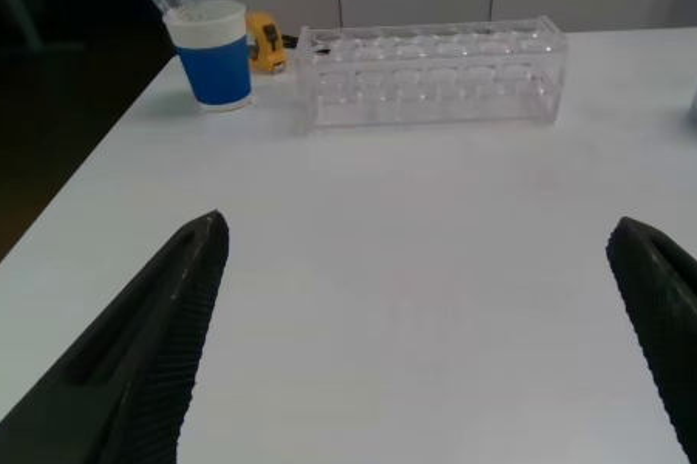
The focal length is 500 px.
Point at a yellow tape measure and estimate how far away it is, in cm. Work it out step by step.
Position in the image: (268, 58)
Opposite edges: (262, 10), (269, 72)
Apparent size = √((269 − 262)² + (72 − 10)²) = 62 px
Physical size ≈ 6.9 cm
Distance from the camera = focal length × physical size ÷ apparent size = 500 × 6.9 ÷ 62 = 55.6 cm
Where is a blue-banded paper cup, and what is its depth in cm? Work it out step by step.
Position in the image: (206, 36)
Opposite edges: (203, 2), (211, 110)
Apparent size = √((211 − 203)² + (110 − 2)²) = 108 px
Physical size ≈ 10.6 cm
Distance from the camera = focal length × physical size ÷ apparent size = 500 × 10.6 ÷ 108 = 49.1 cm
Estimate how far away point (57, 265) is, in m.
0.341
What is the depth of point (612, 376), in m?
0.254
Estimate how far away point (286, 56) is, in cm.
62.2
